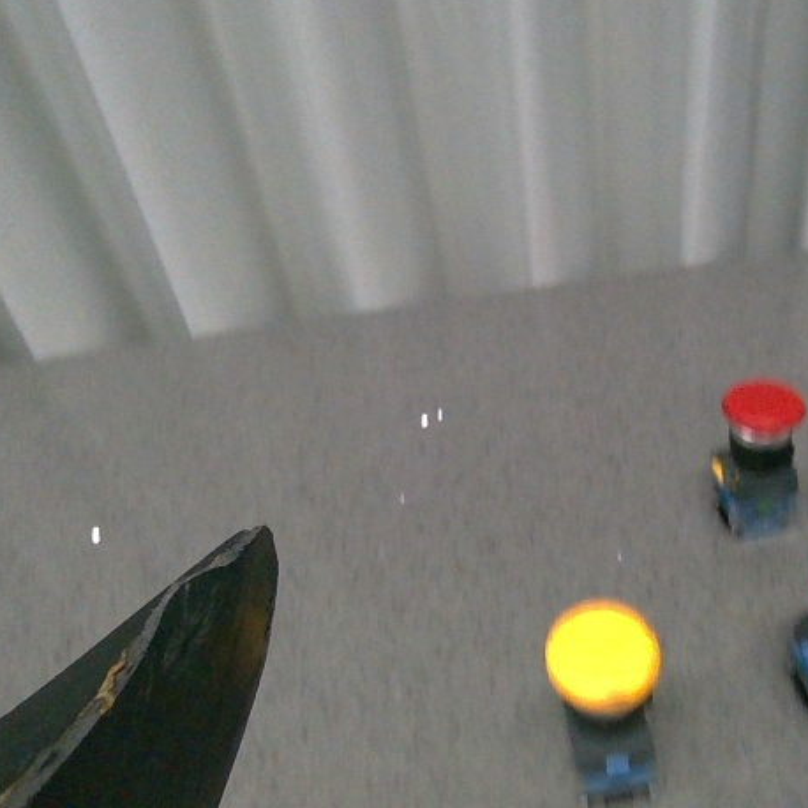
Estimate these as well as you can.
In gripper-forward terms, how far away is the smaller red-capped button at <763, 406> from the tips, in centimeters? The smaller red-capped button at <763, 406> is 20.1 cm ahead.
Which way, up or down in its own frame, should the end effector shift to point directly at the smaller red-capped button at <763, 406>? To aim directly at the smaller red-capped button at <763, 406>, the end effector must shift, in its own frame, down.
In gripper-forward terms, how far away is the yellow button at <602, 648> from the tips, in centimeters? The yellow button at <602, 648> is 8.2 cm ahead.
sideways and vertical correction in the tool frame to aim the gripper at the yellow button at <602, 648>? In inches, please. To center the yellow button at <602, 648> on the tool axis, the gripper moves 1.1 in to the right and 4.9 in down.
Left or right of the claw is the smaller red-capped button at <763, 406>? Right, that's it.
